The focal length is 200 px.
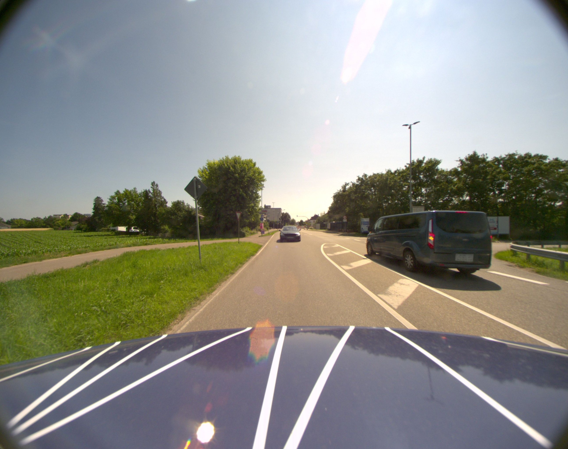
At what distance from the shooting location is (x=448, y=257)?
4906 mm

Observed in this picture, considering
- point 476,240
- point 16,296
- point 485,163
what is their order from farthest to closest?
point 485,163, point 16,296, point 476,240

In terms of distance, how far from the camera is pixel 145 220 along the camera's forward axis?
47.2 m

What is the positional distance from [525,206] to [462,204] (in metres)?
6.48

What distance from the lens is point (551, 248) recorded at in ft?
48.2

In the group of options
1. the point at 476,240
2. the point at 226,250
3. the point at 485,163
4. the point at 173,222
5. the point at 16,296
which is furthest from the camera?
the point at 173,222

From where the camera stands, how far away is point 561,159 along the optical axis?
2968 cm

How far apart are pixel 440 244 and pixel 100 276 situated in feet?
36.4

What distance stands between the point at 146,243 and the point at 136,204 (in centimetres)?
4872

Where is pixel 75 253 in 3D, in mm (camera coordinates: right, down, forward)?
(-14908, 1921, 14157)

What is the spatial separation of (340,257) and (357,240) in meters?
12.5

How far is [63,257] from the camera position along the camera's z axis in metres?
12.9

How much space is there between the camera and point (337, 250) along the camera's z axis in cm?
1279

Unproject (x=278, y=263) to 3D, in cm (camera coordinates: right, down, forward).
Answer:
(-30, 161, 868)

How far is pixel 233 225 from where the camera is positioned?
1654 inches

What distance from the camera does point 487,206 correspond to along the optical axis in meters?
29.3

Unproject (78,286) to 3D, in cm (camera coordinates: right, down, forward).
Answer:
(-613, 176, 591)

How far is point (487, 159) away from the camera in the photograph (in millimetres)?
28087

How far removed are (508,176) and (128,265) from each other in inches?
1631

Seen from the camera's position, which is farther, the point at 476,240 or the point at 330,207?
the point at 330,207

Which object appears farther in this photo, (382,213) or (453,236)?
(382,213)

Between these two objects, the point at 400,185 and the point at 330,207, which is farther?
the point at 330,207

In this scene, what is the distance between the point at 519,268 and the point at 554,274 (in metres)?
4.84
